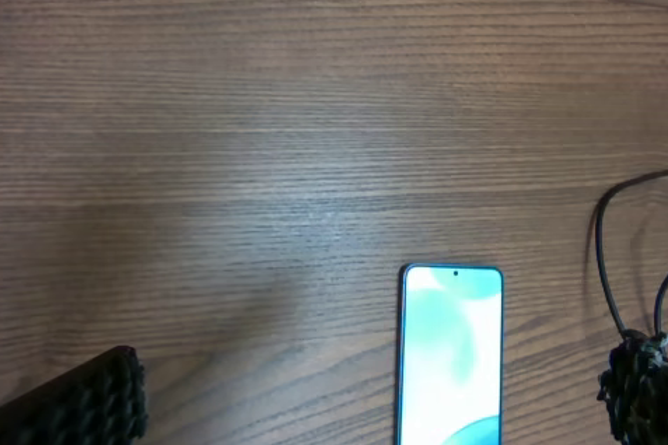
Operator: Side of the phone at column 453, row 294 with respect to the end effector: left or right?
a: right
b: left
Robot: a
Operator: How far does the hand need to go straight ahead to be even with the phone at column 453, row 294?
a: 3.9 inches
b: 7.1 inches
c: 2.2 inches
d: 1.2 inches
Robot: b
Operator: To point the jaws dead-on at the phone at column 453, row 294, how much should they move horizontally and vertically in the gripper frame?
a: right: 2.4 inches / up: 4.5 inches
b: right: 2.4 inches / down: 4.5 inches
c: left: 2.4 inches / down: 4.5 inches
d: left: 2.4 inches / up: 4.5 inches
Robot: b
